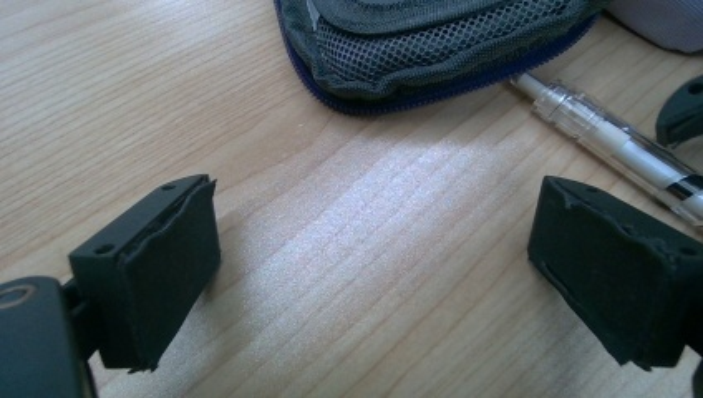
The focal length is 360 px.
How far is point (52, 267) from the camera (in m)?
0.10
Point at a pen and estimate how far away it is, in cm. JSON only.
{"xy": [606, 141], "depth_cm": 10.6}
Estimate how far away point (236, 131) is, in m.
0.11
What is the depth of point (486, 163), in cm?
11.1
